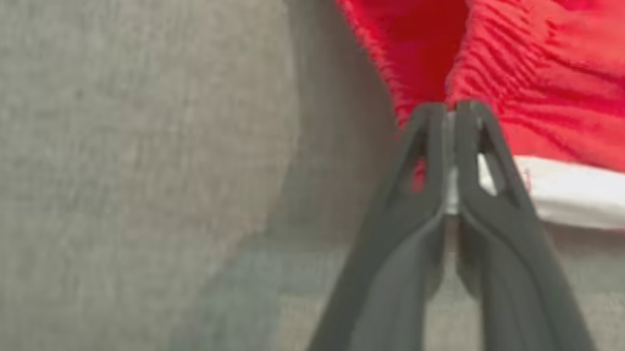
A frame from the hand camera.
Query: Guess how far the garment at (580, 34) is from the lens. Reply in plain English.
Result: From the lens, the garment at (580, 34) is about 18.8 centimetres away.
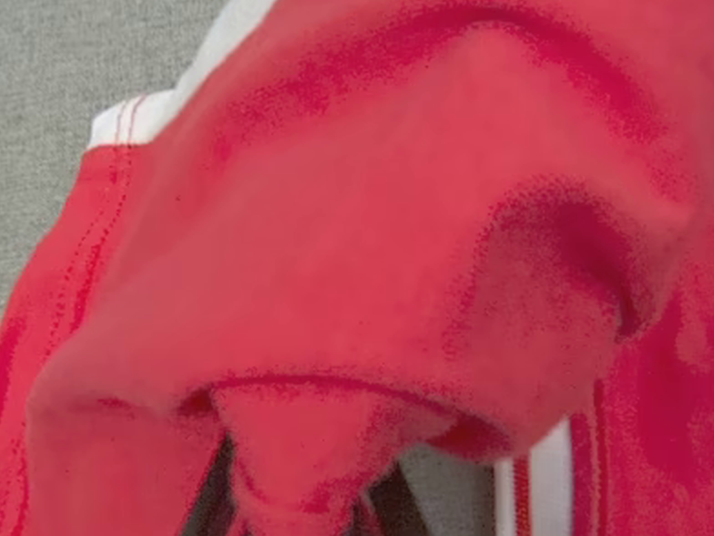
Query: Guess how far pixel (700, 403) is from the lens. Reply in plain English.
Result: From the lens, pixel (700, 403) is about 18.4 centimetres away.
